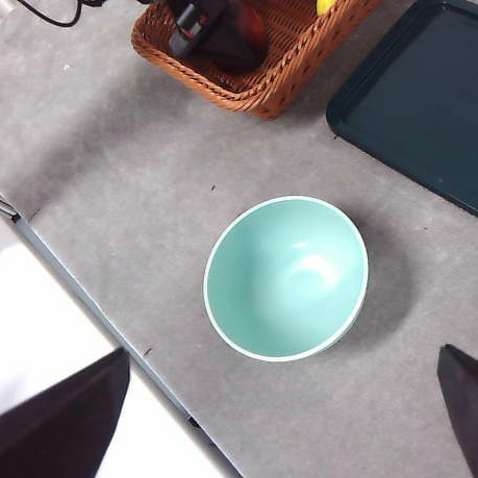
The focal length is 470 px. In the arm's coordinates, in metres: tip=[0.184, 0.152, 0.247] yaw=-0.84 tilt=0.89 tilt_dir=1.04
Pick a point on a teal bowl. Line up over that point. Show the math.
Teal bowl: pixel (286, 275)
Where the gripper would land: (403, 435)
Gap right in the image ≈ -0.077 m
Gap up in the image ≈ 0.119 m
Image right, in the arm's axes = (cos(yaw), sin(yaw)) = (cos(-0.84), sin(-0.84)) = (0.667, -0.745)
Image up, in the arm's axes = (-sin(yaw), cos(yaw)) = (0.745, 0.667)
Move = gap right × image right + gap up × image up = -0.077 × (0.667, -0.745) + 0.119 × (0.745, 0.667) = (0.037, 0.137) m
Target = tip + move = (0.184, 0.152) + (0.037, 0.137) = (0.221, 0.289) m
Length of the move = √(0.037² + 0.137²) = 0.142 m
Lined up already (within 0.02 m)? 0.142 ≥ 0.02, so no
